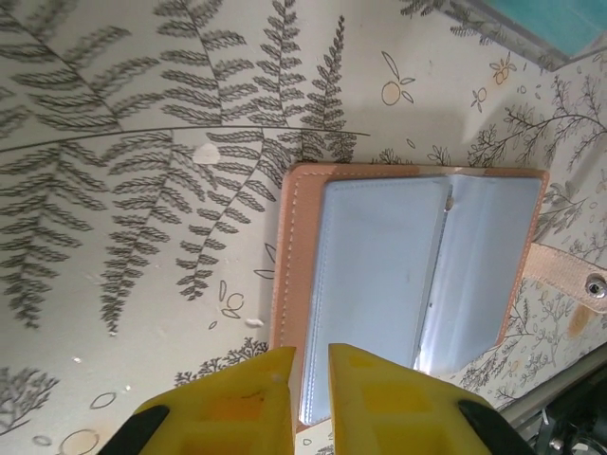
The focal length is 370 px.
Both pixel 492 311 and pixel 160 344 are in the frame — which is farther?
pixel 492 311

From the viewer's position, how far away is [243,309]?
0.395ft

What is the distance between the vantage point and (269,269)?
122mm

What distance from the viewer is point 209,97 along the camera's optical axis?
0.313ft

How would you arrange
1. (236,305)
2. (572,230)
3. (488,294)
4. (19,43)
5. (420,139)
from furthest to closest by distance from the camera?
(572,230) → (488,294) → (420,139) → (236,305) → (19,43)

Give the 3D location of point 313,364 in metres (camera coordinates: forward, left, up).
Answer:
(0.134, -0.002, -0.049)

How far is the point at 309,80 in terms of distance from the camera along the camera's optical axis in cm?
10.9

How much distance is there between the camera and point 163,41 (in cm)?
8.6

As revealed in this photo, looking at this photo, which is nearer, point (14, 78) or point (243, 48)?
point (14, 78)

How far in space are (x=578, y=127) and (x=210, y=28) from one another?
0.697 feet

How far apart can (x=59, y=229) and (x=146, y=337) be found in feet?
0.127

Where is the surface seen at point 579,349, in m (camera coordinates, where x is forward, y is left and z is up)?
(0.329, -0.245, -0.109)

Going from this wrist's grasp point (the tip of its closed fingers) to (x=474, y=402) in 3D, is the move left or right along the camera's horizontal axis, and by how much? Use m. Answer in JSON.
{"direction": "right", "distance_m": 0.027}

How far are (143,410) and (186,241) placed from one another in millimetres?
50

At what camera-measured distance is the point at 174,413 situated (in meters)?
0.062

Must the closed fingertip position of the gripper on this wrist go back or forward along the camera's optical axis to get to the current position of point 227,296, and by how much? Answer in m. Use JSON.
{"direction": "forward", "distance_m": 0.022}

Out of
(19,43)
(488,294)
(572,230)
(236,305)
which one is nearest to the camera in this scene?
(19,43)

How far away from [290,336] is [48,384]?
0.069 m

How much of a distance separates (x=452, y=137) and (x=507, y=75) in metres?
0.041

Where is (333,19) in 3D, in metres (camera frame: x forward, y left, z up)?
(0.108, -0.008, 0.061)

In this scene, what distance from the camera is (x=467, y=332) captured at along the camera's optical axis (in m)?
0.181

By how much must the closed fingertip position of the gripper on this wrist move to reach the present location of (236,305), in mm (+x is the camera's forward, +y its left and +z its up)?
(25, 24, 9)

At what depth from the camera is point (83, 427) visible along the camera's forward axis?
0.103m

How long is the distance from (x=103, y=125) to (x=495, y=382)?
274 millimetres

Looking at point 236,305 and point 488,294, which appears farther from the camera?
point 488,294

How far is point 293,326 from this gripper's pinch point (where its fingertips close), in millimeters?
32

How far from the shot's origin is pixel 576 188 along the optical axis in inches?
9.01
